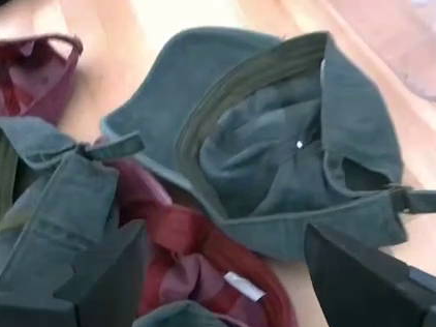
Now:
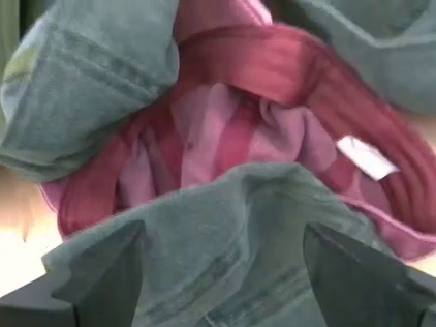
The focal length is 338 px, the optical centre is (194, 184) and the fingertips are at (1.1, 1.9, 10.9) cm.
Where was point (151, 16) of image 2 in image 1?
[95, 207]
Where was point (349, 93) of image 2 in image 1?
[227, 244]
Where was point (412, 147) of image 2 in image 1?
[269, 279]
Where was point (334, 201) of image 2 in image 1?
[216, 324]
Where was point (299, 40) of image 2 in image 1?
[188, 214]
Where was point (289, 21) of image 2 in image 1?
[182, 202]
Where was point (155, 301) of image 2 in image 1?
out of view
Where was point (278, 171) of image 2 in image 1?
[178, 308]
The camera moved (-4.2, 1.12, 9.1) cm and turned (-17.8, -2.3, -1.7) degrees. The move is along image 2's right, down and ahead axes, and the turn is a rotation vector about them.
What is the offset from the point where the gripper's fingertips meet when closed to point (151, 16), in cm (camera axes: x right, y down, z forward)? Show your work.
Match in image 1: (95, 207)
Lens distortion: small
Corrected for the turn = (95, 207) rotated by (17.8, 2.3, 1.7) degrees = (108, 98)
Shift in y = 98 − 16 = 82 px
Pixels from centre = 98 − 184 = -86 px
Depth = (focal length × move down − pixels from centre × move ahead) ÷ shift = (338 × 1.12 − (-86) × 9.1) ÷ 82 = (378.56 − (-782.6)) ÷ 82 = 1161.16 ÷ 82 = 14.2 cm
Right of the camera = (x − centre x) × depth ÷ focal length = (151 − 194) × 14.2 ÷ 338 = -1.8 cm
Down from the camera = (y − centre y) × depth ÷ focal length = (16 − 184) × 14.2 ÷ 338 = -7.1 cm
From the fingertips = (right, down, depth) − fingertips = (-1.8, -7.1, 14.2) − (1.1, 1.9, 10.9) = (-2.9, -9.0, 3.3) cm
Would closing now pinch that exact spot? no
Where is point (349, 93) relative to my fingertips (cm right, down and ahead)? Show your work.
Match in image 1: (227, 244)
Lens distortion: small
Corrected for the turn = (227, 244) rotated by (17.8, 2.3, 1.7) degrees = (240, 139)
Shift in x = 240 − 349 = -109 px
Pixels from centre = 240 − 194 = 46 px
Depth = (focal length × move right − pixels from centre × move ahead) ÷ shift = (338 × (-4.2) − 46 × 9.1) ÷ (-109) = (-1419.6 − 418.6) ÷ (-109) = -1838.2 ÷ (-109) = 16.9 cm
Right of the camera = (x − centre x) × depth ÷ focal length = (349 − 194) × 16.9 ÷ 338 = 7.8 cm
Down from the camera = (y − centre y) × depth ÷ focal length = (93 − 184) × 16.9 ÷ 338 = -4.5 cm
From the fingertips = (right, down, depth) − fingertips = (7.8, -4.5, 16.9) − (1.1, 1.9, 10.9) = (6.7, -6.4, 6.0) cm
Would closing now pinch that exact spot? no
